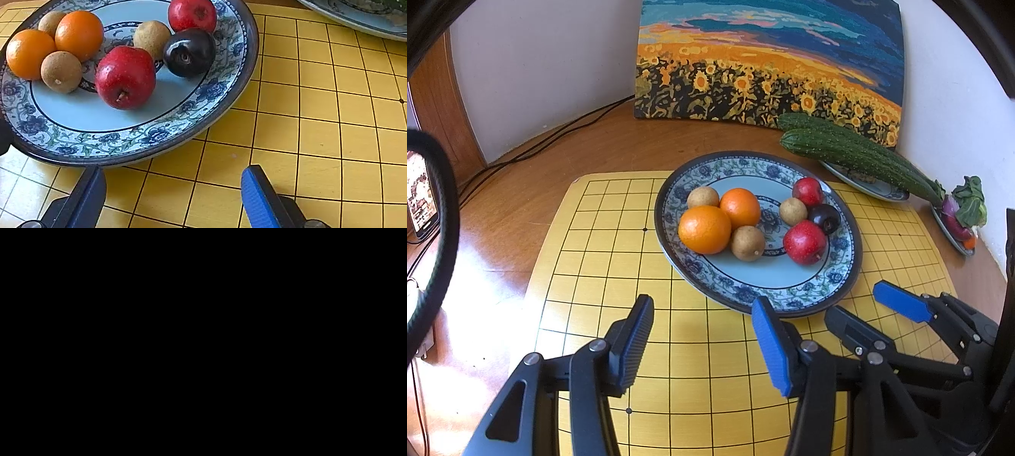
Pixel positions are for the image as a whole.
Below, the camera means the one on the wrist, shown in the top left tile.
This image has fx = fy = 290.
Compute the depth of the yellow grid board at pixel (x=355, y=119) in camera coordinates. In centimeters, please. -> 13.8 centimeters
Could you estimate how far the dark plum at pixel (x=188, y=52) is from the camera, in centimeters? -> 14.8 centimeters
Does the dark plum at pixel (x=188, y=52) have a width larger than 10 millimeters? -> yep
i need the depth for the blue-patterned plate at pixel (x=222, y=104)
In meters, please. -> 0.134 meters
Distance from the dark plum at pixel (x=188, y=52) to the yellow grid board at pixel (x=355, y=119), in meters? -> 0.099 meters
